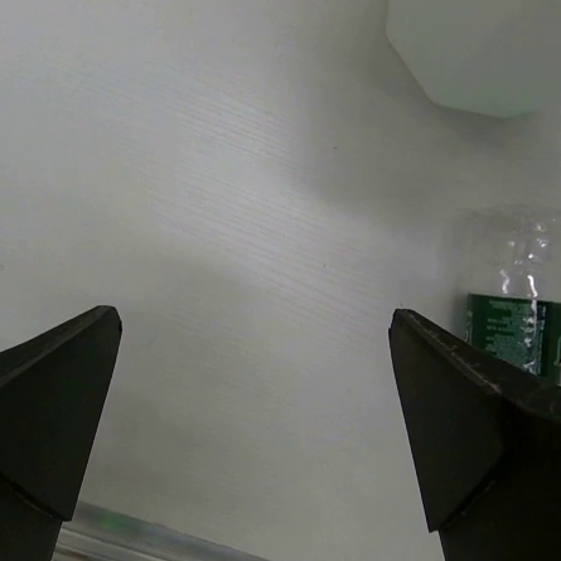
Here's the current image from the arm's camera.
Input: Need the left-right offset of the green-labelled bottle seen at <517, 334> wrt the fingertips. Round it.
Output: Probably 0.16 m to the right.
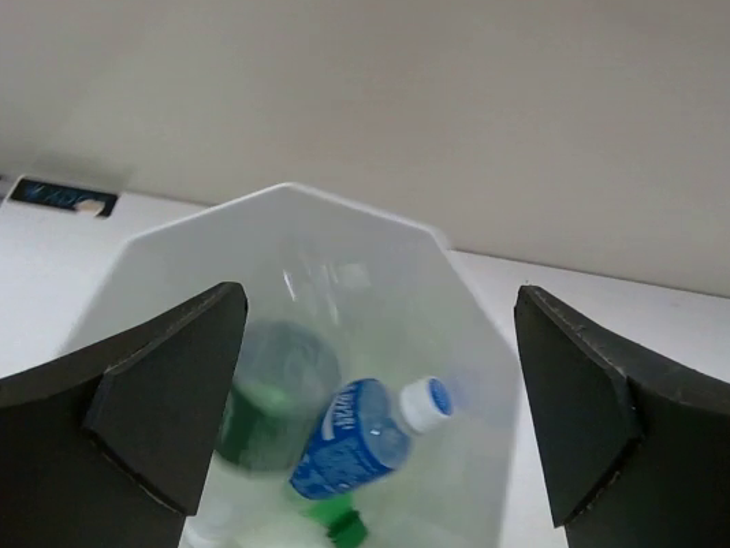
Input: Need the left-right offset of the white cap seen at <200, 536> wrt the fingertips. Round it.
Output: Probably 0.16 m to the left.
